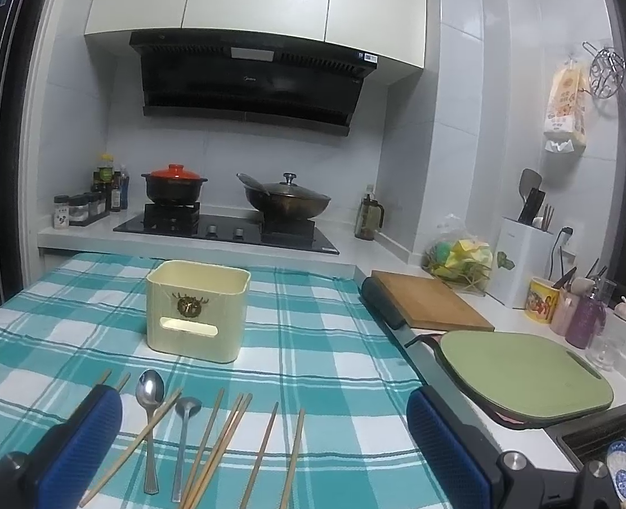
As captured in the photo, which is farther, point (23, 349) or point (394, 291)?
point (394, 291)

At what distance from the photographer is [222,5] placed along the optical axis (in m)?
0.942

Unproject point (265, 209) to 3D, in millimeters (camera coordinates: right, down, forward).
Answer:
(-162, -158, 1201)

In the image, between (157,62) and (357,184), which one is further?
(357,184)

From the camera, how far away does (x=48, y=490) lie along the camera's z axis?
1.87 inches

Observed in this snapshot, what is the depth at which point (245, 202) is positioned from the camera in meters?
1.517

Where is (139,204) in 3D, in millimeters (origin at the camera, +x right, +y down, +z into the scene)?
(-782, -242, 1427)

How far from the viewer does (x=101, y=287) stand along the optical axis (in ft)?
2.283

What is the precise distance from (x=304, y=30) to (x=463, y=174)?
2.396 feet

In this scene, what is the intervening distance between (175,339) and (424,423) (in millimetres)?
492

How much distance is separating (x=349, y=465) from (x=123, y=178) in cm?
141.4

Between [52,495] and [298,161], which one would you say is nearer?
[52,495]

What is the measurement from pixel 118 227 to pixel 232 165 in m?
0.617

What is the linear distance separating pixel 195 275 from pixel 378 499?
480mm

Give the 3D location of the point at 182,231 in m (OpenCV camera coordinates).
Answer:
(-0.434, -0.083, 1.101)

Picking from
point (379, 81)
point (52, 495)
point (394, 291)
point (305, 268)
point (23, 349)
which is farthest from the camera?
point (379, 81)

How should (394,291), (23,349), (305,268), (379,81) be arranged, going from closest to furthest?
1. (23,349)
2. (394,291)
3. (305,268)
4. (379,81)

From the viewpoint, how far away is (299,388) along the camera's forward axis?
50.0 centimetres

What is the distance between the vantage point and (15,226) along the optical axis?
0.760 meters

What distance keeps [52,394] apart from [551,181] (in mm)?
1354

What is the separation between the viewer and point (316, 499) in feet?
0.994

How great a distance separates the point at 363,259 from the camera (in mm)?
1132

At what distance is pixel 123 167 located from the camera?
1311 mm
